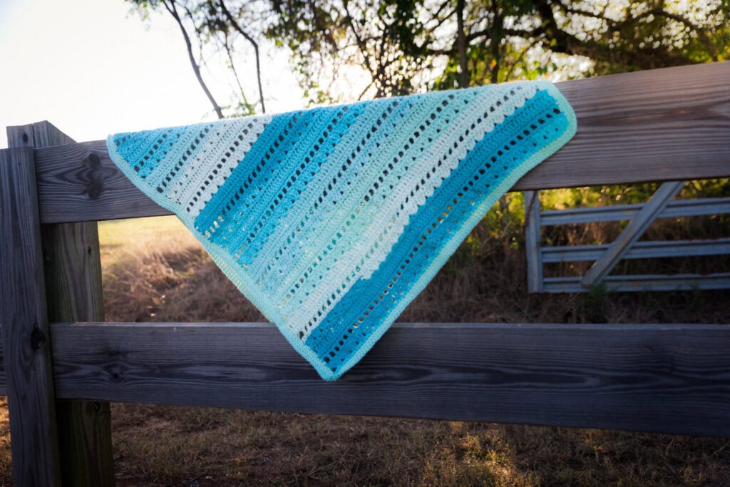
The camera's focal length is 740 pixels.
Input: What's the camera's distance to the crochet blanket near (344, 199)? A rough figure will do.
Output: 48 in
